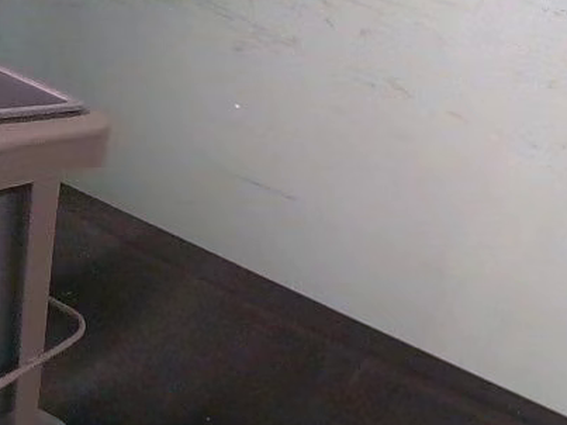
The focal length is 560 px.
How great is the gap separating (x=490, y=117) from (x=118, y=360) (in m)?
0.498

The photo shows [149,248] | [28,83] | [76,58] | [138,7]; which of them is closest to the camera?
[28,83]

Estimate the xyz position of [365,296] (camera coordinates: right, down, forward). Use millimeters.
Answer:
(114, 117, 758)

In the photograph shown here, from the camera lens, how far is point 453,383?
37.5 centimetres

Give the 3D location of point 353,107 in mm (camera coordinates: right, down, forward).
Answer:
(88, -128, 692)

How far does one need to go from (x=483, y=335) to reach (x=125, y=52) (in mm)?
616

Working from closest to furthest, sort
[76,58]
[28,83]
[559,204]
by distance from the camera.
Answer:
[28,83]
[559,204]
[76,58]

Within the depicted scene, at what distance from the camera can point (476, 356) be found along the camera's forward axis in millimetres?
720

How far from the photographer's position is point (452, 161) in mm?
664

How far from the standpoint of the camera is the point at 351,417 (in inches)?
12.58

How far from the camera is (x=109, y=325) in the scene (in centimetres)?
34.6

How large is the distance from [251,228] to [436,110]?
304 millimetres

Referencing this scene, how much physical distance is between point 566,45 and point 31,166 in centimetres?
59.1

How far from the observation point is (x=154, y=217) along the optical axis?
85.4cm

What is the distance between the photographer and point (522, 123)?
0.621 m

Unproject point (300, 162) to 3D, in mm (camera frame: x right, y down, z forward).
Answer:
(24, -65, 740)

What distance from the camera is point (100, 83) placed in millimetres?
821

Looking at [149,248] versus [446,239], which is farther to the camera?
[446,239]

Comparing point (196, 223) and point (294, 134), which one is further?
point (196, 223)

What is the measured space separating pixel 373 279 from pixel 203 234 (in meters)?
0.260

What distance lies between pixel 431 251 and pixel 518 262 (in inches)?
4.27

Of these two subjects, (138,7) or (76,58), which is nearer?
(138,7)

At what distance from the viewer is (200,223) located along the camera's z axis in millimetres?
826
